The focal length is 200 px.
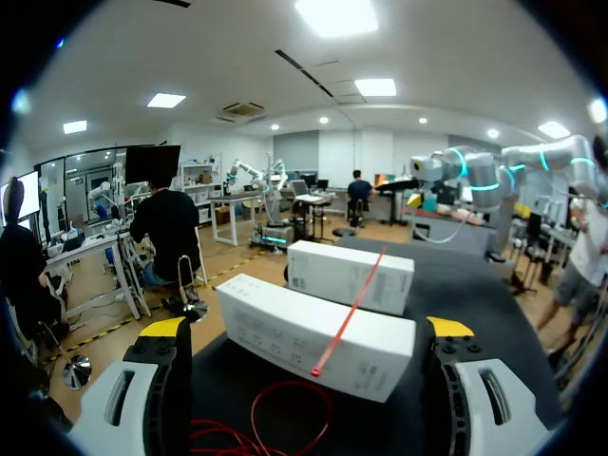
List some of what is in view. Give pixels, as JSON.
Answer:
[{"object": "coil", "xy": [256, 417]}, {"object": "tape", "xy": [357, 298]}]

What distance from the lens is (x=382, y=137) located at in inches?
183.23

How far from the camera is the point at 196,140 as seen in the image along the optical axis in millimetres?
4009

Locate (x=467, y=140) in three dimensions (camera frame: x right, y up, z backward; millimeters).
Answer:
(4289, 2564, -3696)

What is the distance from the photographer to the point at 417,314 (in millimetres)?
375

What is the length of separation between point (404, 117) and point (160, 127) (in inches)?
223.45

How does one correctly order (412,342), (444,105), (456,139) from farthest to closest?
(456,139)
(444,105)
(412,342)

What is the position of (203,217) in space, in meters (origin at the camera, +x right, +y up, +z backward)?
(-2.504, 0.432, -4.343)

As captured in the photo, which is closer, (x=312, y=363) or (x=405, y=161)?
(x=312, y=363)

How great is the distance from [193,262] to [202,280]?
2.319 ft

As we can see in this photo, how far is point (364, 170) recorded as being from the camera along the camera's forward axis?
512.8 cm

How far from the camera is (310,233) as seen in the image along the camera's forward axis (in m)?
3.74

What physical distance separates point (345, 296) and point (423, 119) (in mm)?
4704

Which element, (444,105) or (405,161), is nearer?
(444,105)

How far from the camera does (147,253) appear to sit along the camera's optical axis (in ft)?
8.37

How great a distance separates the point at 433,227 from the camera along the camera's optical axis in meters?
1.60

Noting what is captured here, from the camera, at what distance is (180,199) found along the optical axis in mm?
1156

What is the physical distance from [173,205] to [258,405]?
1.29 metres
